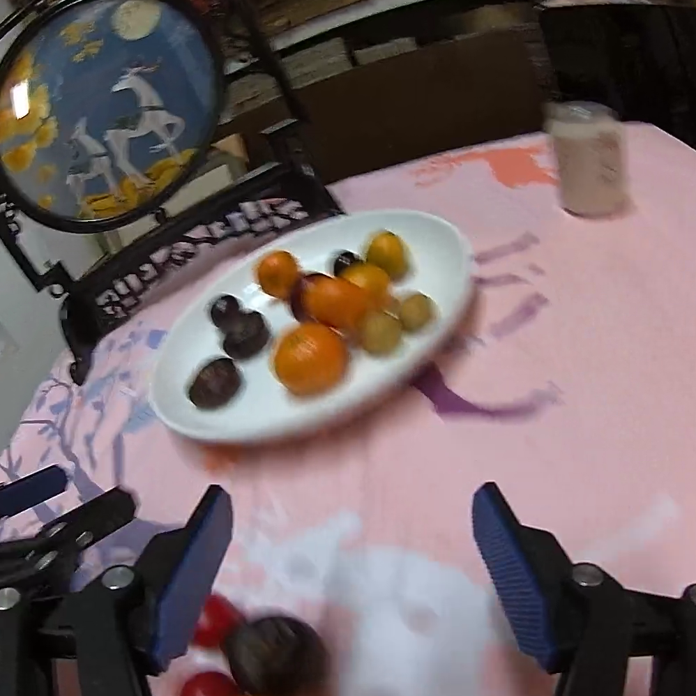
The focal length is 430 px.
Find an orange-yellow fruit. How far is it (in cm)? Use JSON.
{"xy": [312, 358], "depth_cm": 24.6}
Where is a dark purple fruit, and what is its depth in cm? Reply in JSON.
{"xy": [212, 389], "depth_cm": 28.2}
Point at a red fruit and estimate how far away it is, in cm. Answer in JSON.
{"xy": [204, 692], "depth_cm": 13.4}
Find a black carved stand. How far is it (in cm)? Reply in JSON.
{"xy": [277, 197], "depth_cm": 46.8}
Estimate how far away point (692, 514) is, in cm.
13.1
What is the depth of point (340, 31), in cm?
87.0
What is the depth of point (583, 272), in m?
0.26
